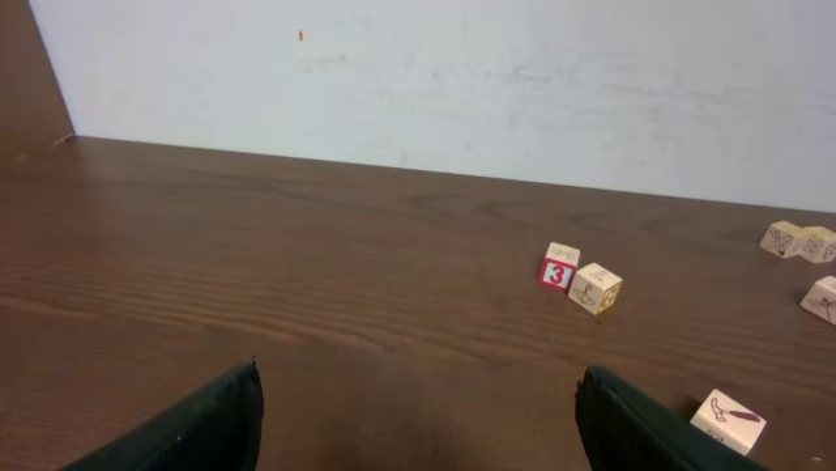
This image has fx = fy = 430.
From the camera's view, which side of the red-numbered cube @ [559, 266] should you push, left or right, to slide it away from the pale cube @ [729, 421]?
Right
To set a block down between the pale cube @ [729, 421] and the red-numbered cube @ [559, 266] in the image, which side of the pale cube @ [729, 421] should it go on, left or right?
Left
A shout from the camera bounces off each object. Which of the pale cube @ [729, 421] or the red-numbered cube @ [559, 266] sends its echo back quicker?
The pale cube
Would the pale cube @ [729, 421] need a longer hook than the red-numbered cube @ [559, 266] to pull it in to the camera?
No
